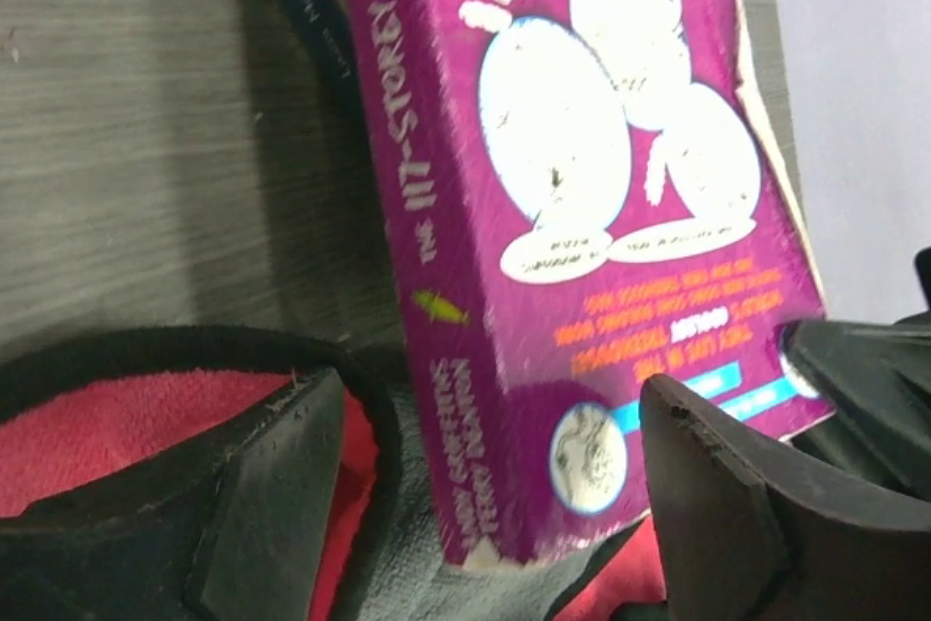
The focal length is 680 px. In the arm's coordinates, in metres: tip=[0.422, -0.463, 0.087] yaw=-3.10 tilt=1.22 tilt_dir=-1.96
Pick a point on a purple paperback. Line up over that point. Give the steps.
Purple paperback: pixel (604, 266)
Going straight down, the gripper lands at: (489, 382)
Gap right in the image ≈ 0.016 m
Gap up in the image ≈ 0.025 m
Image right, in the arm's axes = (cos(yaw), sin(yaw)) = (cos(-3.10), sin(-3.10)) = (-0.999, -0.042)
Image up, in the arm's axes = (-sin(yaw), cos(yaw)) = (0.042, -0.999)
Move = gap right × image right + gap up × image up = 0.016 × (-0.999, -0.042) + 0.025 × (0.042, -0.999) = (-0.015, -0.026) m
Goal = tip + move = (0.422, -0.463) + (-0.015, -0.026) = (0.407, -0.489) m
Distance to move = √((-0.015)² + (-0.026)²) = 0.030 m
Lined up already (within 0.02 m)? 0.030 ≥ 0.02, so no
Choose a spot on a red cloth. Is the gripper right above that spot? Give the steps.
Red cloth: pixel (111, 423)
Going straight down, the gripper lands at: (489, 382)
Gap right in the image ≈ -0.059 m
Gap up in the image ≈ -0.010 m
Image right, in the arm's axes = (cos(yaw), sin(yaw)) = (cos(-3.10), sin(-3.10)) = (-0.999, -0.042)
Image up, in the arm's axes = (-sin(yaw), cos(yaw)) = (0.042, -0.999)
Move = gap right × image right + gap up × image up = -0.059 × (-0.999, -0.042) + (-0.010) × (0.042, -0.999) = (0.059, 0.012) m
Goal = tip + move = (0.422, -0.463) + (0.059, 0.012) = (0.481, -0.451) m
Distance to move = √(0.059² + 0.012²) = 0.060 m
Lined up (within 0.02 m)? 0.060 ≥ 0.02, so no
